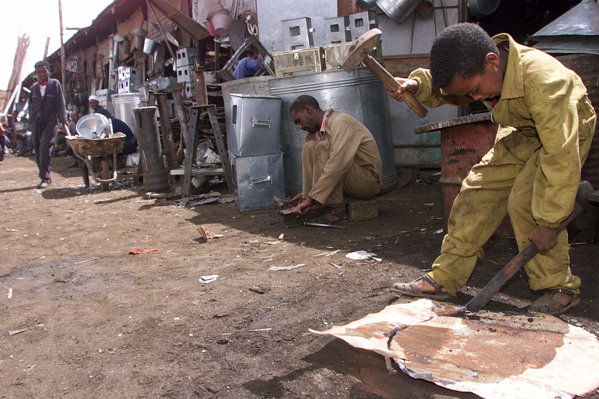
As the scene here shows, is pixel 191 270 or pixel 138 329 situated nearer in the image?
pixel 138 329

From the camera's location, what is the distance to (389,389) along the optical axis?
6.08ft

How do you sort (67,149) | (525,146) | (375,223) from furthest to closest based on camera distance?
(67,149) > (375,223) > (525,146)

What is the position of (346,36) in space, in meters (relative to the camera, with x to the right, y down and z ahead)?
(0.64, -2.19, 6.31)

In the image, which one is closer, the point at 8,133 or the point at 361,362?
the point at 361,362

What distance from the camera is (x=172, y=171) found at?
23.5 ft

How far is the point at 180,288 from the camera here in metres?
3.22

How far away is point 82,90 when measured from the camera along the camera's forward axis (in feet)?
72.2

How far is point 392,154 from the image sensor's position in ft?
20.5

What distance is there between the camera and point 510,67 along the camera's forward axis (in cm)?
213

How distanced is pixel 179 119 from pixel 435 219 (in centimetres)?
468

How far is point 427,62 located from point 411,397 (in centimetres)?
583

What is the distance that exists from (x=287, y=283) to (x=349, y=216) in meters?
1.82

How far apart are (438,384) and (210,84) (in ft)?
26.7

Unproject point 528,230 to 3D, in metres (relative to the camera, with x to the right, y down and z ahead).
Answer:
(1.19, 0.16, 2.40)

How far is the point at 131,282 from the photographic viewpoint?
345cm

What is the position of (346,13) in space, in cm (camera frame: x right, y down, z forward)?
(73, -288, 726)

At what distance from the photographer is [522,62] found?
2.15 m

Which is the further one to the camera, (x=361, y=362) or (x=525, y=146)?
(x=525, y=146)

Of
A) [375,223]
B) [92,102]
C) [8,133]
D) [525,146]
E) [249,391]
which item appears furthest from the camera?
[8,133]

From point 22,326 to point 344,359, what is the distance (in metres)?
1.93

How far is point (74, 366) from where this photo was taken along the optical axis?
2245 millimetres

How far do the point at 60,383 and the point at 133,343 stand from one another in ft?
1.30
